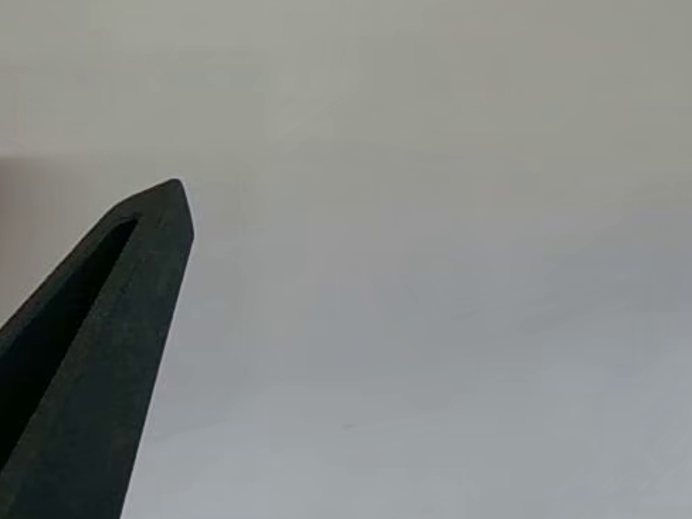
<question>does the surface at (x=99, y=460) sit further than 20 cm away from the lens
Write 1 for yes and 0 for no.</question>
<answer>0</answer>
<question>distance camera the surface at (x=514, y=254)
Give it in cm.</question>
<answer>I'd estimate 46.8 cm.</answer>
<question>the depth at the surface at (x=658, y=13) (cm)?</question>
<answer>65.2 cm, roughly.</answer>
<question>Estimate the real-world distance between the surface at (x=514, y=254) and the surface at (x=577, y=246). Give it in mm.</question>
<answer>Somewhere around 34 mm.</answer>
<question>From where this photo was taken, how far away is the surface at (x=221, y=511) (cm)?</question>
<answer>Roughly 37.0 cm from the viewpoint.</answer>
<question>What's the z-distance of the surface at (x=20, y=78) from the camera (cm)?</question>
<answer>I'd estimate 63.8 cm.</answer>
